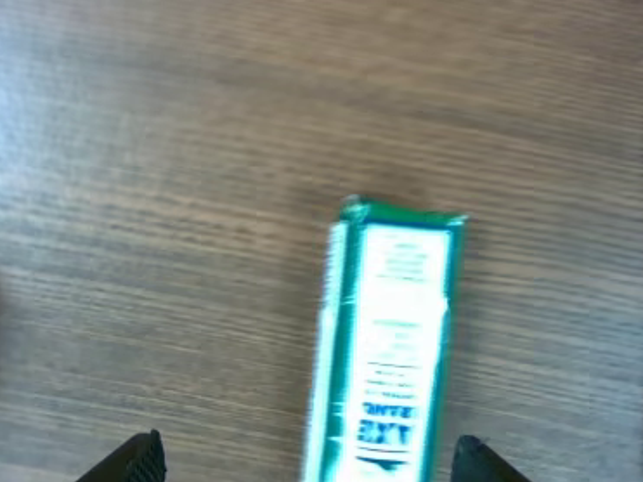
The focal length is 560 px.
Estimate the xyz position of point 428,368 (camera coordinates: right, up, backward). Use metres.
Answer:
(0.030, -0.035, -0.156)

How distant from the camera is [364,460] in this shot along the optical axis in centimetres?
15.4

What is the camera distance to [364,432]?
0.505 feet

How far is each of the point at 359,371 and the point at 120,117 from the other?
109 millimetres

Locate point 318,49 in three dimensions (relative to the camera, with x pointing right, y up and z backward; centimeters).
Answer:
(-0.1, 6.1, -18.1)

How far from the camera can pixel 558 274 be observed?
0.19m

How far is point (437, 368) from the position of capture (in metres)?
0.16

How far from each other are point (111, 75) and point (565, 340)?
0.559 ft

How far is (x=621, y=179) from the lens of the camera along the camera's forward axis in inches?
7.33

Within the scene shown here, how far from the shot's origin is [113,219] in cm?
17.8

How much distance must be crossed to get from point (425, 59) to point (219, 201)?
8.0 cm

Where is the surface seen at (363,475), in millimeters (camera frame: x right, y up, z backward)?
(12, -65, -154)

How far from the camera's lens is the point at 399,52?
0.18 metres

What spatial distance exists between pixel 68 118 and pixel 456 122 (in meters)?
0.12

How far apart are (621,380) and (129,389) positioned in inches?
6.39

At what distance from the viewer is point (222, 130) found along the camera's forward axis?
180mm

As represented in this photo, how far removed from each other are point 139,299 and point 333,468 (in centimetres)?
8.0

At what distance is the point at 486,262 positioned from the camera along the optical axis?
18.4 centimetres
